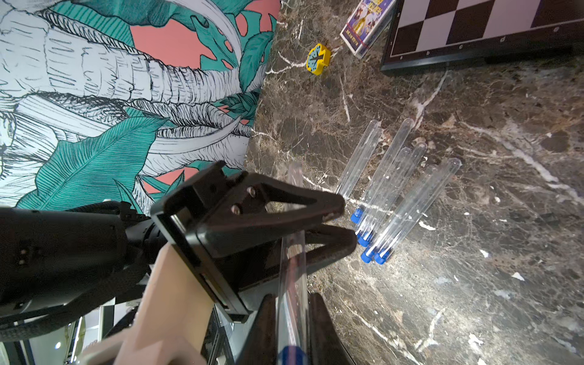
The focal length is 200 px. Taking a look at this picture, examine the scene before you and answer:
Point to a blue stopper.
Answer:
(292, 355)

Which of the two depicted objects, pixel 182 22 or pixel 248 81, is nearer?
pixel 182 22

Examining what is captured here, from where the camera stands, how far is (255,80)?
647 millimetres

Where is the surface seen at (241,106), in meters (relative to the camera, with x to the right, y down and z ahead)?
(-0.153, -0.246, 0.660)

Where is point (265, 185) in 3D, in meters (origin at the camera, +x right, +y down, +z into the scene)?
(-0.017, -0.001, 0.151)

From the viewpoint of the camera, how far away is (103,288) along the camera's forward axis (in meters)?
0.141

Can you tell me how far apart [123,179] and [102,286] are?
1.849 feet

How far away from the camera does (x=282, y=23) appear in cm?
53.7

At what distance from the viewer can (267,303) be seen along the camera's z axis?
0.083m

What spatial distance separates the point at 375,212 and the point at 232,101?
0.533 meters

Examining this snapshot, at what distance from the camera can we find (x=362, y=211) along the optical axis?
0.332m

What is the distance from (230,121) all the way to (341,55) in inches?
16.05

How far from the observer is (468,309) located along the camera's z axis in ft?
0.744

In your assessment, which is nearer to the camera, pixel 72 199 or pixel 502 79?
pixel 502 79

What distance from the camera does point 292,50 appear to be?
0.499 m

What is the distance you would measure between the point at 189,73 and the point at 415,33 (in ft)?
1.736

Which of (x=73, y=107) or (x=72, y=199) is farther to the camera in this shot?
(x=72, y=199)

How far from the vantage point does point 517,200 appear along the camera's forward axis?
0.200 m
